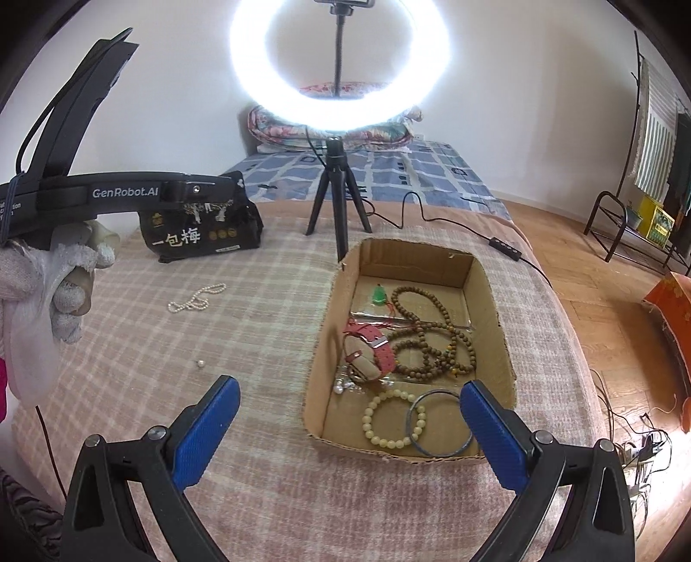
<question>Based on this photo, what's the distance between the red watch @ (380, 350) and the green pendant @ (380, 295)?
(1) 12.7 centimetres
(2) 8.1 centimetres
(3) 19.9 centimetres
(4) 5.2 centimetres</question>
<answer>(1)</answer>
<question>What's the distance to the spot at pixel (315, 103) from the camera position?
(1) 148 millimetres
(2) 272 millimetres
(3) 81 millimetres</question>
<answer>(2)</answer>
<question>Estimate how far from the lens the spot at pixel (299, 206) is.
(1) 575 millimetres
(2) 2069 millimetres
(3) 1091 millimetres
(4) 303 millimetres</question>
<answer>(1)</answer>
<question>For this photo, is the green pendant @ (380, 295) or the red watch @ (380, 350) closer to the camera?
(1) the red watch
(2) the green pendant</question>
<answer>(1)</answer>
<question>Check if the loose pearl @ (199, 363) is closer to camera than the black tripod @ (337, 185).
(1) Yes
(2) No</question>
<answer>(1)</answer>
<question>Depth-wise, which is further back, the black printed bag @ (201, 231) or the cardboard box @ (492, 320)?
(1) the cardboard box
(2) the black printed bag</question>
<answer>(2)</answer>
